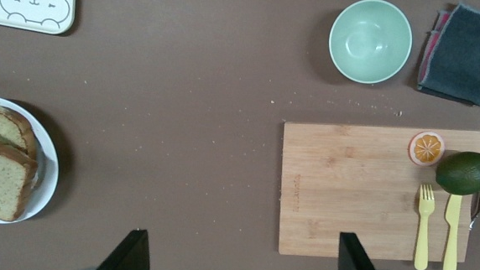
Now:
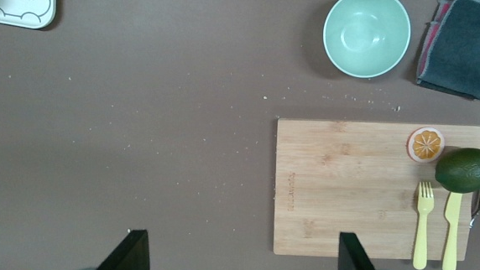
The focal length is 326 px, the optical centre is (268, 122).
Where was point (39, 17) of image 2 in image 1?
[58, 23]
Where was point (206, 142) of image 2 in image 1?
[215, 145]
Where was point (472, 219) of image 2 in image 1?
[472, 221]
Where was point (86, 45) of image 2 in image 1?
[101, 50]
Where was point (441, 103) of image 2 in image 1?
[442, 109]
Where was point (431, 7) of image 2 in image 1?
[432, 17]
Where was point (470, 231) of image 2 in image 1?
[470, 232]
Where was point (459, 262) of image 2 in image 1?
[459, 263]
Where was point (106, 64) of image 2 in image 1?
[120, 69]
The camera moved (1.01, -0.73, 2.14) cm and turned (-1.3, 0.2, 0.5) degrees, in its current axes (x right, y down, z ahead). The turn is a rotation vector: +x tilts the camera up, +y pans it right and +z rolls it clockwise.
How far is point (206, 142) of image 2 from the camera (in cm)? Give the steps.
In image 1: (215, 145)
Lens distortion: small
With the camera's turn undone = (215, 145) rotated by (1.3, -0.2, -0.5) degrees = (214, 138)
Parallax in x = 214 − 206 = 8 px, too small to triangulate
Estimated depth ≈ 54.2 cm
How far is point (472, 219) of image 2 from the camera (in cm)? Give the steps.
In image 1: (472, 221)
Lens distortion: small
With the camera's turn undone = (472, 221) rotated by (1.3, -0.2, -0.5) degrees = (470, 211)
Parallax in y = 211 − 219 = -8 px, too small to triangulate
Estimated depth ≈ 54.4 cm
